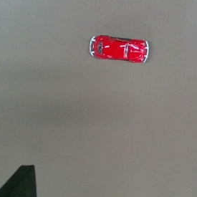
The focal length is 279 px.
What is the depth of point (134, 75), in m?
0.574
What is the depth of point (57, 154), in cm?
60.8
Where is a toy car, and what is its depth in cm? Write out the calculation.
Location: (119, 48)
Opposite edges: (90, 46), (148, 52)
Apparent size = √((148 - 90)² + (52 - 46)²) = 58 px
Actual size ≈ 11.9 cm
Distance from the camera = focal length · actual size / apparent size = 279 · 11.9 / 58 = 57.2 cm
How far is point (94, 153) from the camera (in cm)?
60.4
